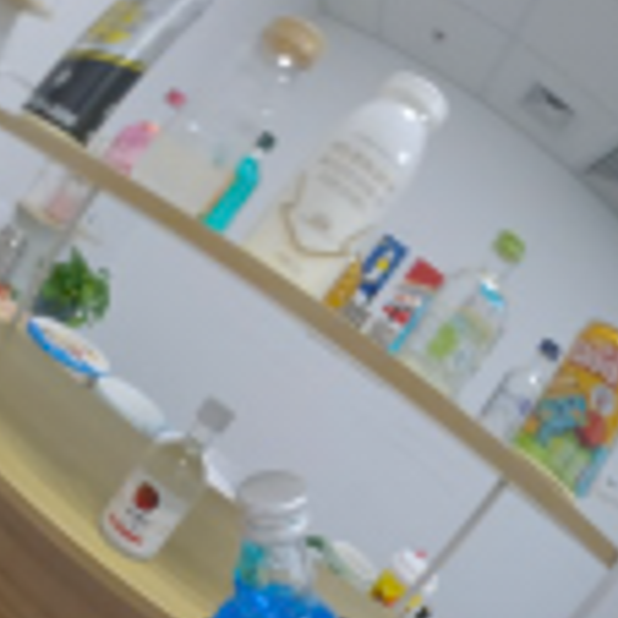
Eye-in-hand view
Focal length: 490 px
Q: Which is the far one, the point at (90, 101) or the point at (609, 598)?
A) the point at (609, 598) B) the point at (90, 101)
A: A
Q: Find the real distance, not the image one, between the point at (281, 407) and the point at (358, 478).
A) 0.5 meters B) 1.8 meters C) 0.9 meters
A: A
Q: Less than 1 meter between the lens and the point at (358, 478)?
A) No B) Yes
A: A
Q: depth from camera for the point at (270, 336)
A) 2.1 meters B) 5.7 meters C) 3.4 meters D) 1.3 meters
A: A
Q: Work out how far the point at (172, 604) is from the camera's viewpoint.
A) 0.2 meters B) 0.4 meters
A: A
Q: how far away is the point at (281, 407) from the camera in this shot
A) 2.9 meters B) 4.0 meters C) 2.0 meters
A: C
